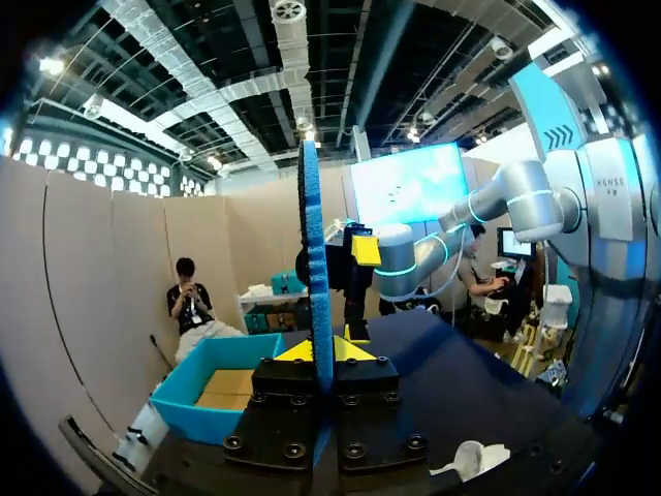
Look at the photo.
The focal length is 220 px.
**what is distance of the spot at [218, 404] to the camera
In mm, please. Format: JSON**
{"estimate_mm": 471}

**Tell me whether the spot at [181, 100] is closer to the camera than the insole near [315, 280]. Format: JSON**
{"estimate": false}

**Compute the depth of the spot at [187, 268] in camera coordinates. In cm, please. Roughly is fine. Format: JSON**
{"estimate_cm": 180}

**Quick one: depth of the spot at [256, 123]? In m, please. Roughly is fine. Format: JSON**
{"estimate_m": 4.62}

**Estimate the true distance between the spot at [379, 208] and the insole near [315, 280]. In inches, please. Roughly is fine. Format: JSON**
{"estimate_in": 78}

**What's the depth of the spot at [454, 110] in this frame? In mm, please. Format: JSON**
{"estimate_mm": 4150}

